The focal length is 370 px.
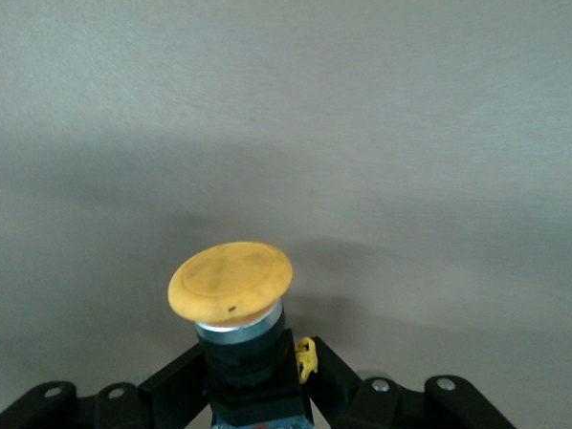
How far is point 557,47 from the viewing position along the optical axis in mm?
157

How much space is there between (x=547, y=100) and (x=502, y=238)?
0.210 ft

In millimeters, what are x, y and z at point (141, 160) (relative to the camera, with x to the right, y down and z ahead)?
(-72, -27, 183)

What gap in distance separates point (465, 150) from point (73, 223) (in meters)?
0.20

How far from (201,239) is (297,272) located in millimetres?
51

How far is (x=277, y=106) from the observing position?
17.1 centimetres

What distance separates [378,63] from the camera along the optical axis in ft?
0.54

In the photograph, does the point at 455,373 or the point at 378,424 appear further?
the point at 455,373

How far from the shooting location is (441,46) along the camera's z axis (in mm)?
162

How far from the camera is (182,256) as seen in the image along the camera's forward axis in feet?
0.63

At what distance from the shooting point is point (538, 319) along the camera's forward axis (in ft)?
0.59

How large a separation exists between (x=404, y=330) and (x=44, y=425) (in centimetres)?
15.3

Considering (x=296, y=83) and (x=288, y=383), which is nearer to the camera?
(x=288, y=383)

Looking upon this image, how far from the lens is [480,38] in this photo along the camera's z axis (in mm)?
159

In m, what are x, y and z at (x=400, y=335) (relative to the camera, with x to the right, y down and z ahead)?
(0.058, 0.062, 0.188)

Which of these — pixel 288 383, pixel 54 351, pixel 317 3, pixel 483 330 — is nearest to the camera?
pixel 288 383

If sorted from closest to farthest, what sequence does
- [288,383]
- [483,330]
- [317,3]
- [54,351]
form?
[288,383] < [317,3] < [483,330] < [54,351]

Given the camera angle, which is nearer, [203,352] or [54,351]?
[203,352]

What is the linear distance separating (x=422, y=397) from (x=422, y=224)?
0.09 m

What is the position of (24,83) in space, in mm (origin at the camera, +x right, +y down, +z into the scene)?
(-130, -65, 182)

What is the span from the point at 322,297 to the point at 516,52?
0.14m

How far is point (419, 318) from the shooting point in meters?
0.18

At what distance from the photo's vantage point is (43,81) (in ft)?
0.59
